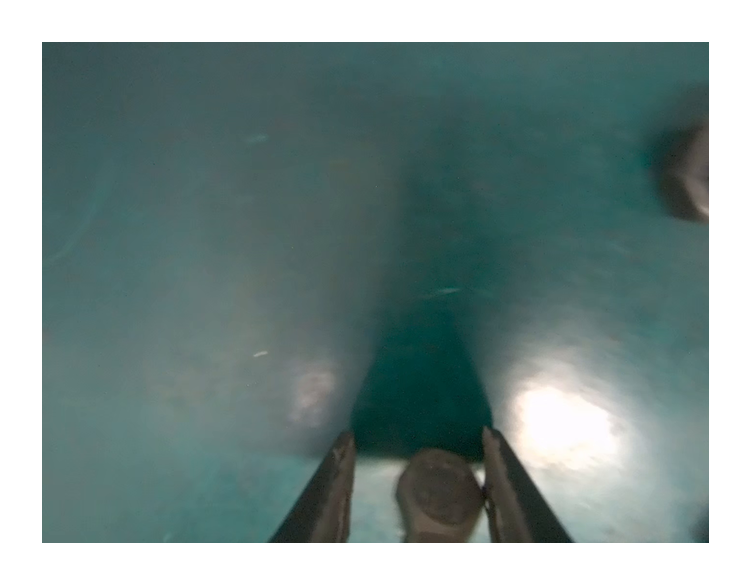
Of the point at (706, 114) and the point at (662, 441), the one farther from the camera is the point at (662, 441).
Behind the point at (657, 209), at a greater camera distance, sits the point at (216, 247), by one inch.
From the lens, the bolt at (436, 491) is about four inches away.
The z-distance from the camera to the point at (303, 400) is four inches.
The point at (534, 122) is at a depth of three inches.
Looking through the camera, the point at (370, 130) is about three inches away.
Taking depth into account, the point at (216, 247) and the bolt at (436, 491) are three inches apart.
